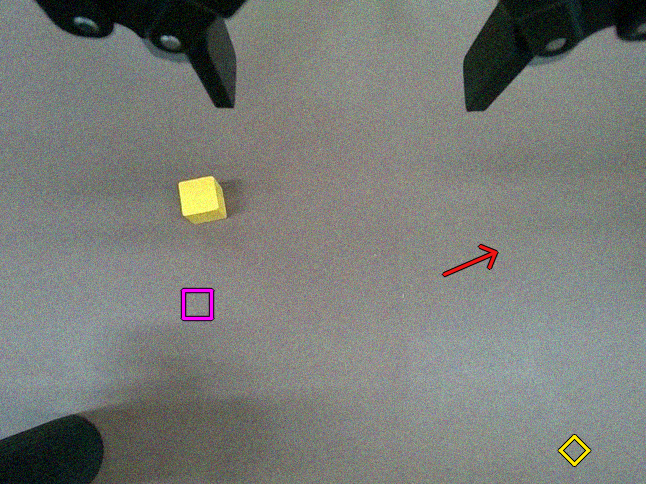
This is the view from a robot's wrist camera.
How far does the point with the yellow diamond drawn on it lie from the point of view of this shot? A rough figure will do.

51 centimetres, roughly.

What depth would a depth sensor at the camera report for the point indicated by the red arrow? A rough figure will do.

The point indicated by the red arrow sits about 56 centimetres away.

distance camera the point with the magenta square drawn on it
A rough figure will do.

54 centimetres or so.

